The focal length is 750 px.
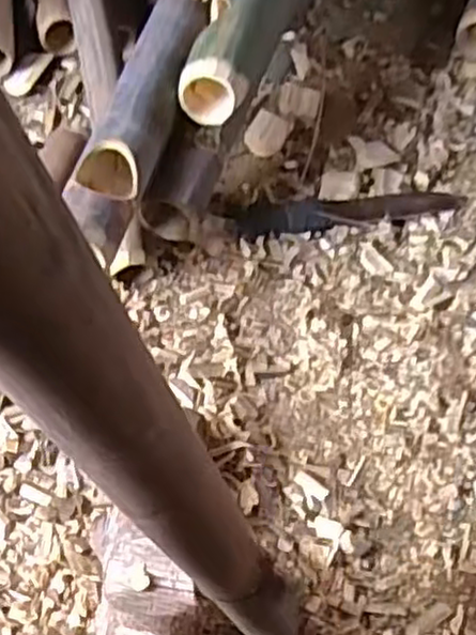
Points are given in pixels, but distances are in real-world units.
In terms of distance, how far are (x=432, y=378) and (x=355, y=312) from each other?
4.15 inches

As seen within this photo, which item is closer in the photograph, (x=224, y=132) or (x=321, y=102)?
(x=224, y=132)

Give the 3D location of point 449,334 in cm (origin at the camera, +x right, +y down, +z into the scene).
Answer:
(21.7, 2.5, 84.8)

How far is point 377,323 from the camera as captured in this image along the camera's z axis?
84.4cm

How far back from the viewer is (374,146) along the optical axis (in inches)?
38.31

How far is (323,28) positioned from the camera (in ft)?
3.492

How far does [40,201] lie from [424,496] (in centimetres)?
63.7

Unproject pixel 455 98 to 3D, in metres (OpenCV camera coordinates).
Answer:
(0.247, -0.243, 1.025)

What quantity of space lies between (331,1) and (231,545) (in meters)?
0.850

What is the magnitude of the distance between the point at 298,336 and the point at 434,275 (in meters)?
0.166

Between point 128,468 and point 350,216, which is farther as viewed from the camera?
point 350,216

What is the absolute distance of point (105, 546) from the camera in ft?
2.084

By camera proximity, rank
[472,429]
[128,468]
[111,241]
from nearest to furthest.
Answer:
[128,468] → [111,241] → [472,429]

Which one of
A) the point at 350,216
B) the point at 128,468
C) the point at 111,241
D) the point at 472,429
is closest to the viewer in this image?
the point at 128,468

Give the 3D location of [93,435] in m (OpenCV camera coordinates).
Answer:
(-0.052, 0.042, 0.266)

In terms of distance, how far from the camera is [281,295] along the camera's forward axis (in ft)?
2.793

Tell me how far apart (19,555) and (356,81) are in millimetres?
697

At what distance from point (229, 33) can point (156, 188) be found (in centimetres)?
14.9

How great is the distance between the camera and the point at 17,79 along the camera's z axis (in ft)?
3.194

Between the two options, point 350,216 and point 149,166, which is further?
point 350,216

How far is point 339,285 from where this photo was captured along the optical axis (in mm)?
862

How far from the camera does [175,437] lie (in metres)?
0.297

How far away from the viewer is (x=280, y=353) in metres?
0.815
